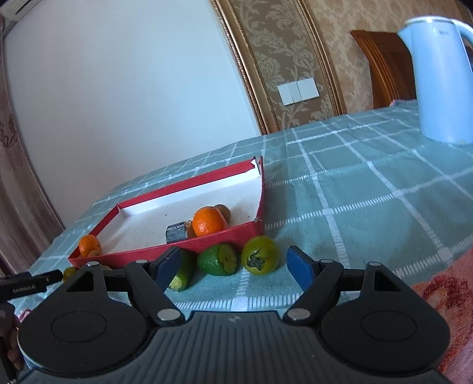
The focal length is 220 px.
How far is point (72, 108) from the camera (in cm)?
80.8
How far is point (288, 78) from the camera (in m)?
0.799
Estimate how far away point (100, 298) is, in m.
0.056
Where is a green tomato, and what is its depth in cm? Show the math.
Location: (260, 253)
Endpoints: (241, 255), (280, 255)
Apparent size = 280 - 241 = 39 px
Physical size ≈ 3.2 cm
Depth = focal length · physical size / apparent size = 220 · 3.2 / 39 = 18.1 cm
